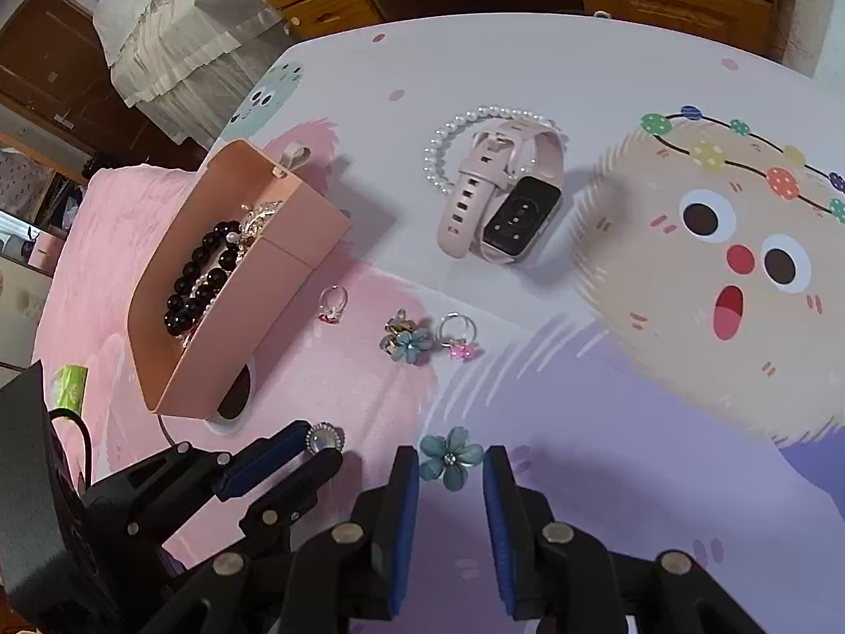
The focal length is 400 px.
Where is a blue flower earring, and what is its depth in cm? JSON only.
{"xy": [453, 456], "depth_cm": 13.8}
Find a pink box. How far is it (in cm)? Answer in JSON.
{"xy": [181, 383], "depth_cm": 19.7}
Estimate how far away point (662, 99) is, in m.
0.166
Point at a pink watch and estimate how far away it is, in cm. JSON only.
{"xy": [478, 217], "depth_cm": 13.7}
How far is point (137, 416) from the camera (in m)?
0.285
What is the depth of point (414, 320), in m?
0.192
